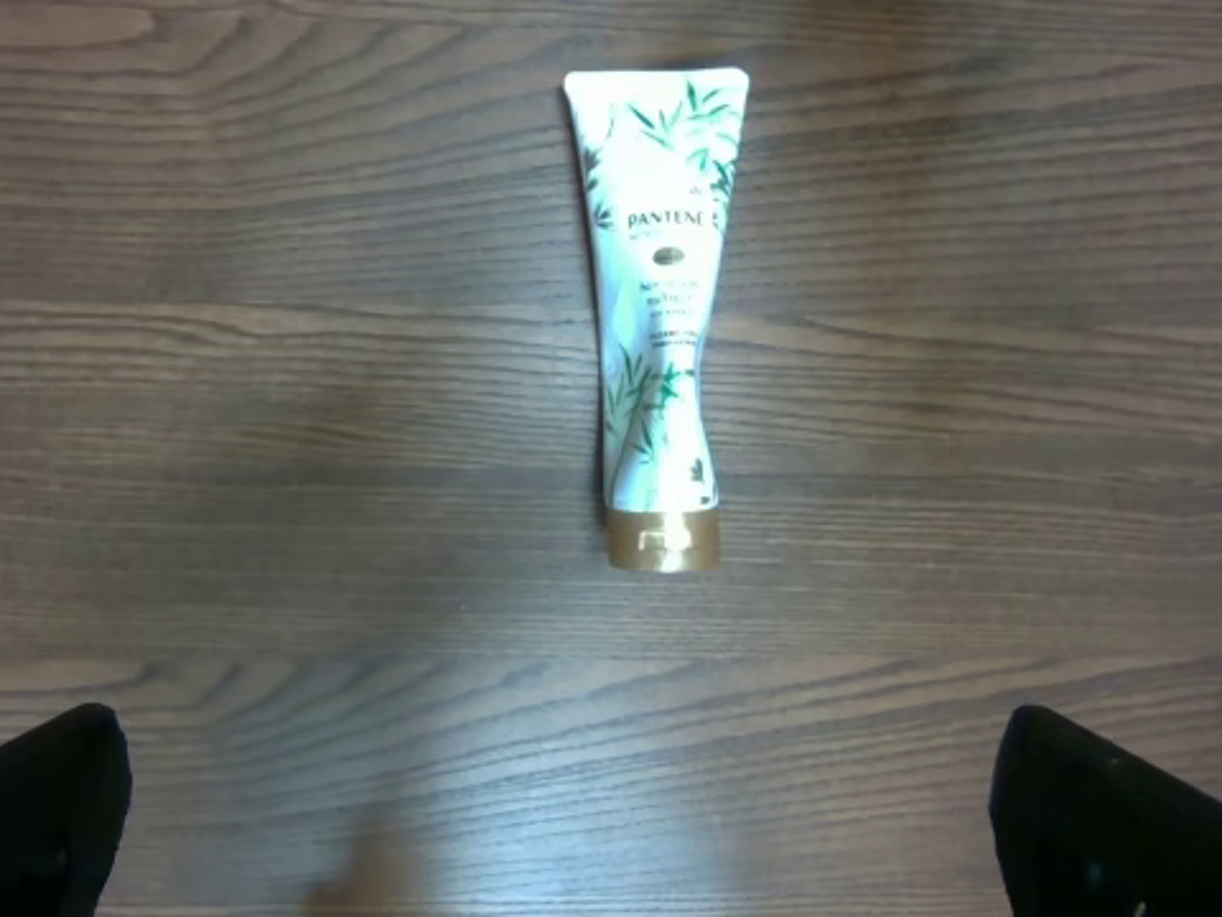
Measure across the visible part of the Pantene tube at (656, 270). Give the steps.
Physical size ≈ 20.9 cm
Edge pixels: (656, 72), (656, 569)
Apparent size = 569 − 72 = 497 px
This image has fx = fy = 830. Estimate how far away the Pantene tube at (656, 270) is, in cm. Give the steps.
Distance = focal length × physical size / apparent size = 830 × 20.9 / 497 = 34.9 cm
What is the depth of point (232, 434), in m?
0.369
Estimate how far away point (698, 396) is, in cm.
37.9
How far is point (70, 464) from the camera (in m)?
0.367
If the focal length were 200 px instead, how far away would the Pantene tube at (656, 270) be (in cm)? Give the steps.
Distance = focal length × physical size / apparent size = 200 × 20.9 / 497 = 8.4 cm
